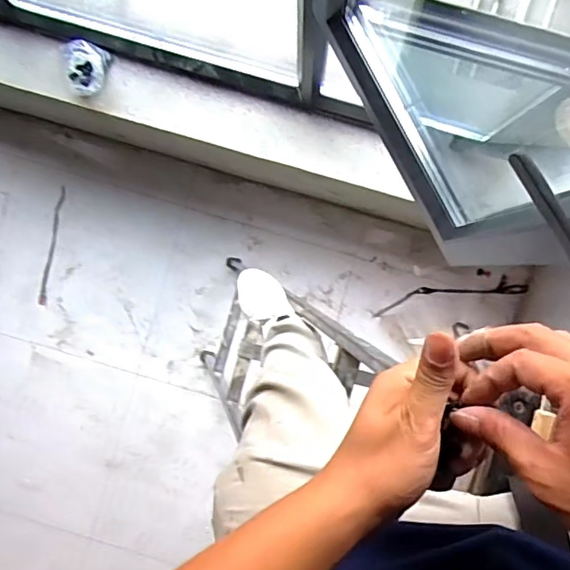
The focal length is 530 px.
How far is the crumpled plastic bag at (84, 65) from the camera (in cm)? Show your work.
Endpoints: (85, 40), (85, 97)
Physical size ~ 18.4 cm
Size in the image = 97 - 40 = 57 px
Depth = focal length * physical size / size in the image = 530 * 18.4 / 57 = 171.1 cm
